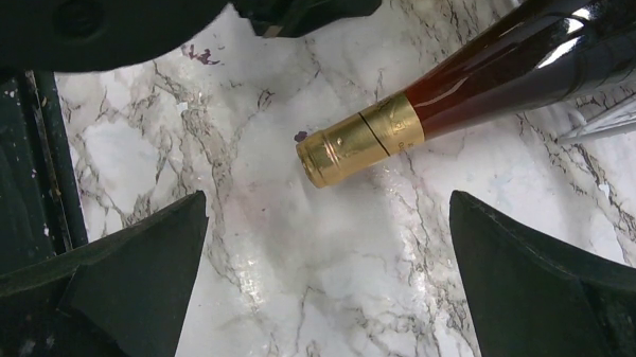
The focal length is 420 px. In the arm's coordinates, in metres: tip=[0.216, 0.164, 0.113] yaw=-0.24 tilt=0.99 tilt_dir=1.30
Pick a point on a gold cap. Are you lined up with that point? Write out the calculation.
Gold cap: pixel (385, 129)
Where the gripper would land if lowered straight down: (328, 200)
Offset right in the picture ≈ 0.030 m
Offset up in the picture ≈ 0.035 m
Picture right, in the arm's axes = (cos(yaw), sin(yaw)) = (cos(-0.24), sin(-0.24)) = (0.971, -0.238)
Picture up, in the arm's axes = (-sin(yaw), cos(yaw)) = (0.238, 0.971)
Move = offset right * picture right + offset up * picture up = 0.030 * (0.971, -0.238) + 0.035 * (0.238, 0.971) = (0.037, 0.027) m
Target = tip + move = (0.216, 0.164) + (0.037, 0.027) = (0.253, 0.191) m
Length of the move = sqrt(0.037^2 + 0.027^2) = 0.046 m
Lined up (within 0.02 m)? 0.046 >= 0.02, so no
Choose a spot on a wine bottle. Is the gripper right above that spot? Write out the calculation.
Wine bottle: pixel (589, 33)
Where the gripper would land if lowered straight down: (328, 200)
Offset right in the picture ≈ 0.128 m
Offset up in the picture ≈ 0.079 m
Picture right, in the arm's axes = (cos(yaw), sin(yaw)) = (cos(-0.24), sin(-0.24)) = (0.971, -0.238)
Picture up, in the arm's axes = (-sin(yaw), cos(yaw)) = (0.238, 0.971)
Move = offset right * picture right + offset up * picture up = 0.128 * (0.971, -0.238) + 0.079 * (0.238, 0.971) = (0.143, 0.046) m
Target = tip + move = (0.216, 0.164) + (0.143, 0.046) = (0.359, 0.210) m
Length of the move = sqrt(0.143^2 + 0.046^2) = 0.150 m
Lined up (within 0.02 m)? 0.150 >= 0.02, so no
